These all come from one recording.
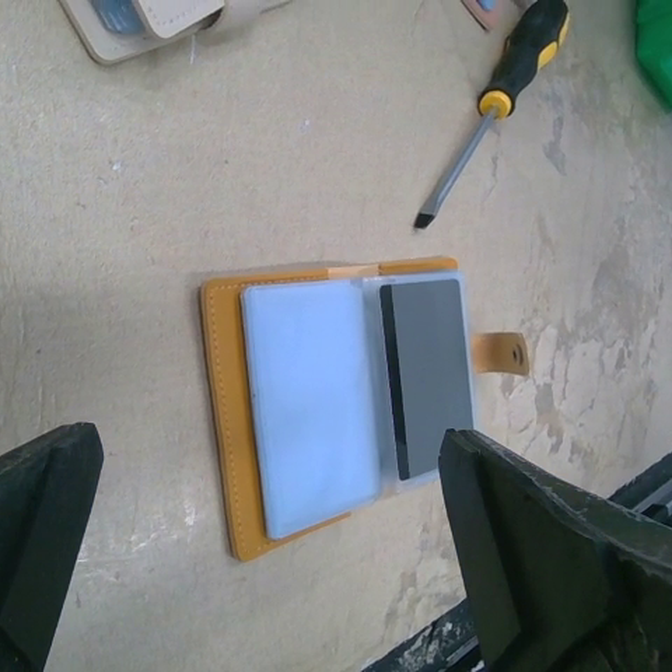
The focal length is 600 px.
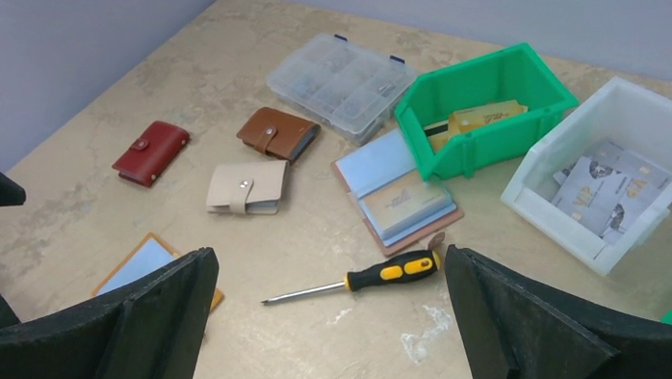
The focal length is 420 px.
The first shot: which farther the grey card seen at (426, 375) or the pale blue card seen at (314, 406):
the grey card
